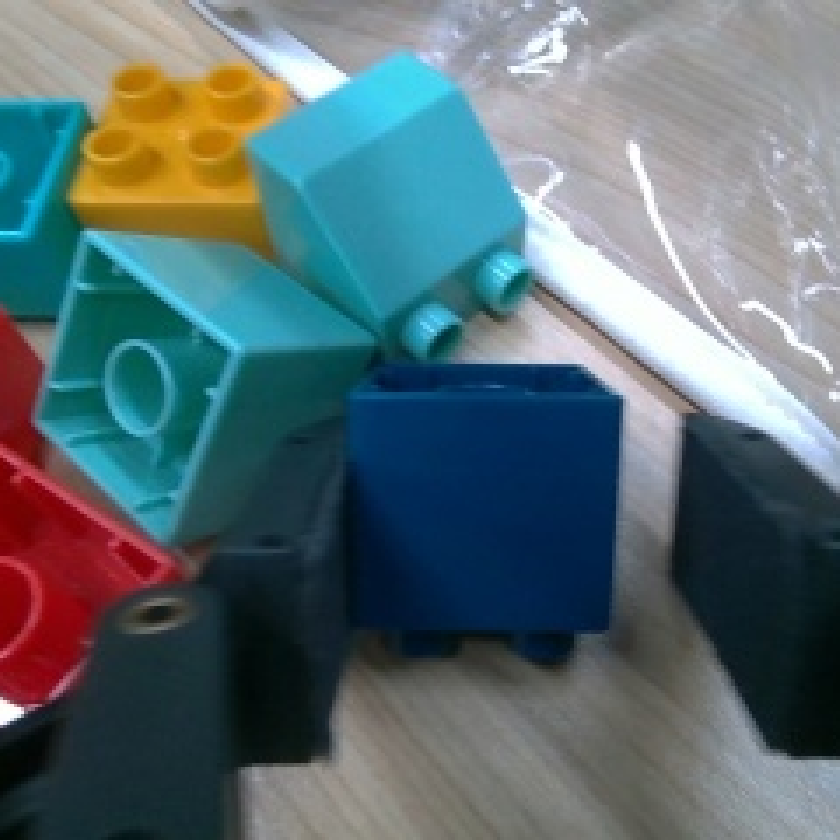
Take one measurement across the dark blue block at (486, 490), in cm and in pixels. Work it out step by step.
Real size: about 3.1 cm
Edge pixels: (486, 365), (486, 631)
Size in pixels = 631 - 365 = 266 px
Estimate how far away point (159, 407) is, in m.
0.106
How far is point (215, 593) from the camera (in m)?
0.063
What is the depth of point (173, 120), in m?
0.131
